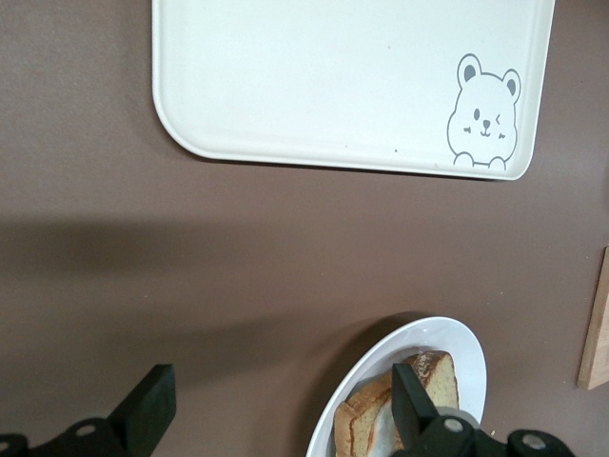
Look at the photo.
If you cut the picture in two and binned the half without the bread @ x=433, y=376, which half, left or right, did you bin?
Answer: Left.
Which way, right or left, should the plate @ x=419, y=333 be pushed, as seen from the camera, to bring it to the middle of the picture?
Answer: Left.
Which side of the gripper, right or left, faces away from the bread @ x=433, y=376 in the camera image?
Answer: Left.
